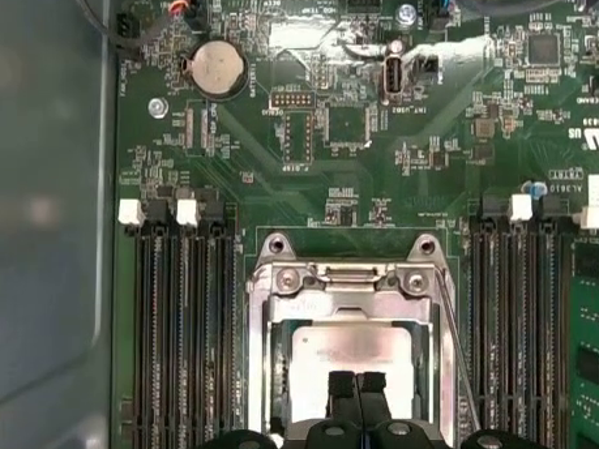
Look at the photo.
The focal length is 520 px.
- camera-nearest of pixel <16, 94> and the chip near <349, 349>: pixel <16, 94>
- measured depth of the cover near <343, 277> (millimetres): 187
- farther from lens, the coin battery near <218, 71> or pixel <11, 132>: coin battery near <218, 71>
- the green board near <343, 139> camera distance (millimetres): 193
